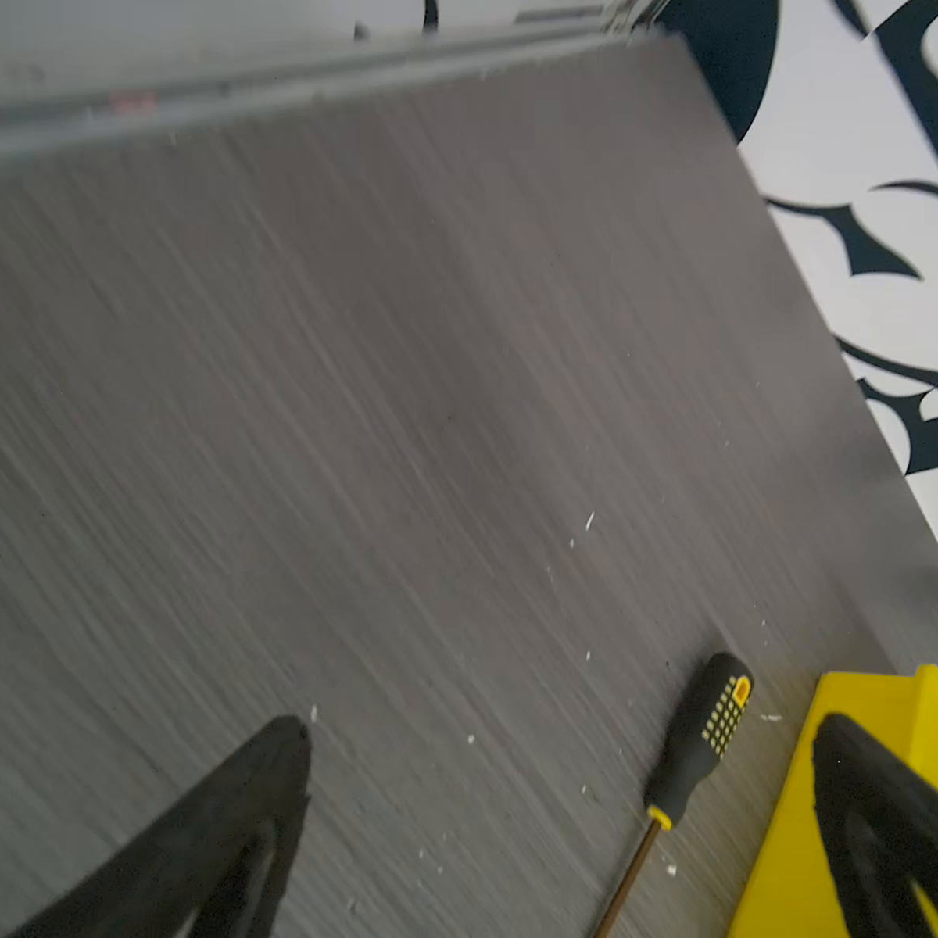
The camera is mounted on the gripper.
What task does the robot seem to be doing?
It seems to be getting ready to pick up a screwdriver, perhaps to put it in the yellow object beside it.
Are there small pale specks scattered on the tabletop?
Yes, there are small pale specks scattered on the tabletop.
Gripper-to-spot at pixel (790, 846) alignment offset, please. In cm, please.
15.0 to the right, 24.4 down
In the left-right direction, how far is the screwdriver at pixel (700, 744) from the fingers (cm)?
8.8 to the right
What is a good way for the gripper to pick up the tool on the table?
Grasp it firmly around the handle.
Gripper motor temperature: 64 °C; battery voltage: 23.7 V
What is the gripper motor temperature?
The gripper motor temperature is 64 °C.
